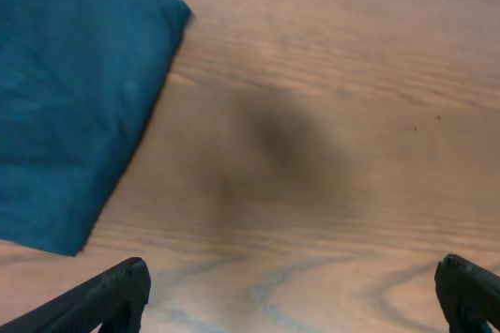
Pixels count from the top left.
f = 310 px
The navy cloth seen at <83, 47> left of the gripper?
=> yes
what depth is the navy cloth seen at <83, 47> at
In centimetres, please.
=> 28cm
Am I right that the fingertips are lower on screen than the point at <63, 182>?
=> yes
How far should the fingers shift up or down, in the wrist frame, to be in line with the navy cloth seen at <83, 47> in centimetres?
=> up by 5cm
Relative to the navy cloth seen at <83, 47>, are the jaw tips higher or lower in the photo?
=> lower
